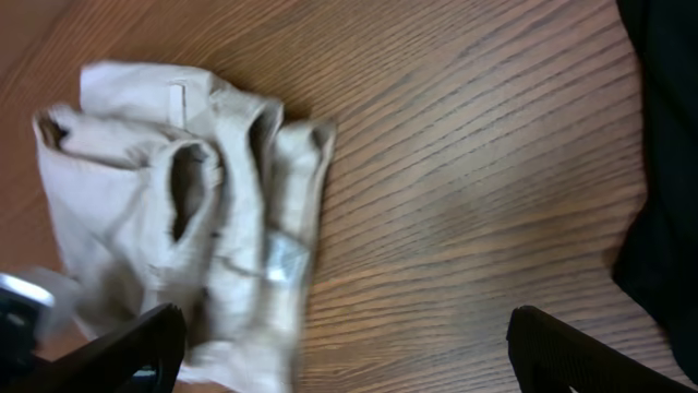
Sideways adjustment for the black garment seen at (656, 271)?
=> 16.9 centimeters right.
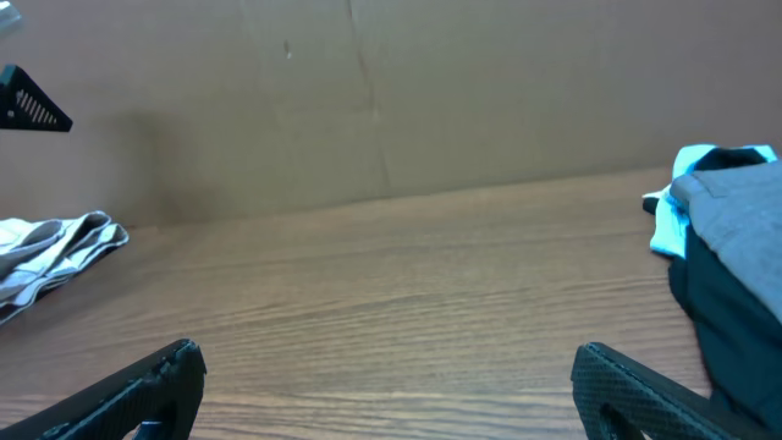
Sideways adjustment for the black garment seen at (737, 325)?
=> 24.4 centimeters right.
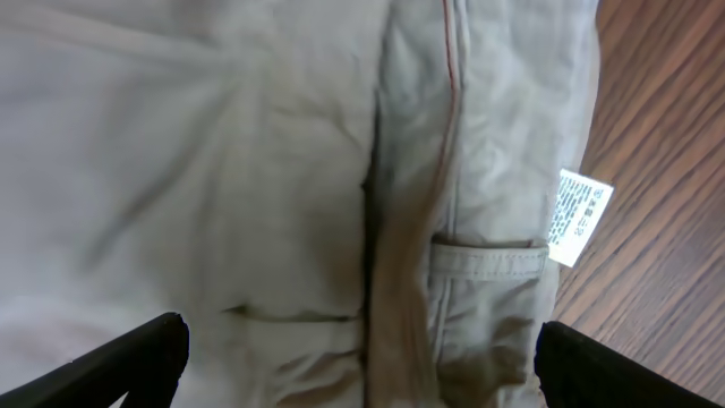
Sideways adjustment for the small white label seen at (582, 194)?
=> 10.3 centimeters right.
